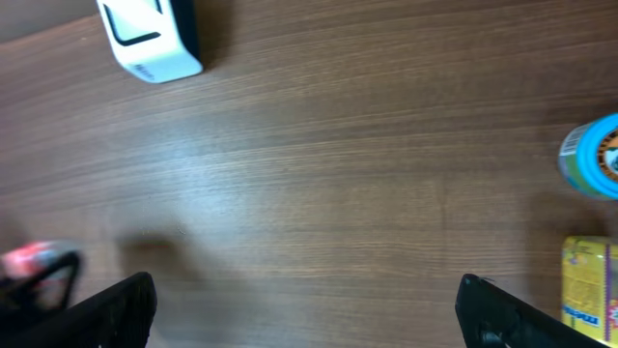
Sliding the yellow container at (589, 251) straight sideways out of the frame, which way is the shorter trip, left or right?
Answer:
right
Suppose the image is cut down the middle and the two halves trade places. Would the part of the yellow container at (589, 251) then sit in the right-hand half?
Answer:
no
